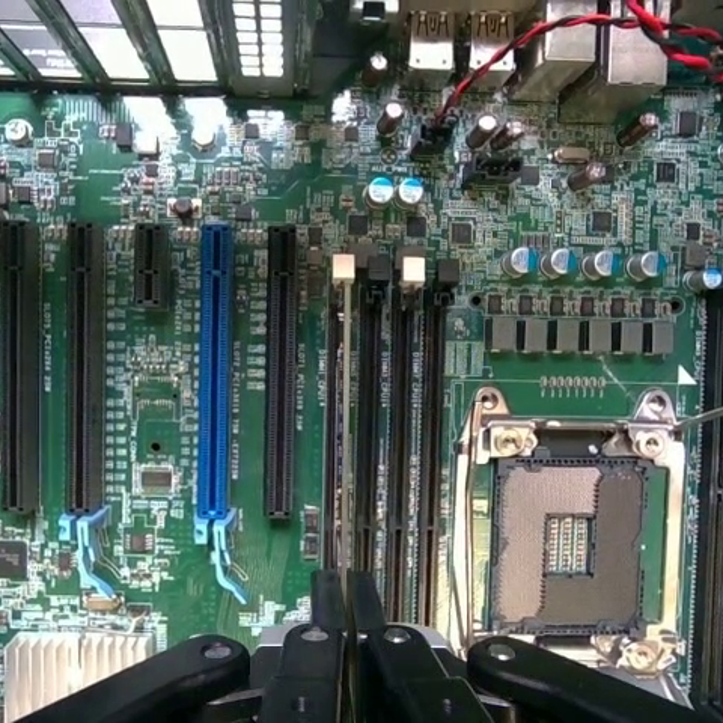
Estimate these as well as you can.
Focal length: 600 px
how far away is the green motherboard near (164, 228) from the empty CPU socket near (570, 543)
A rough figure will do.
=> 17cm.
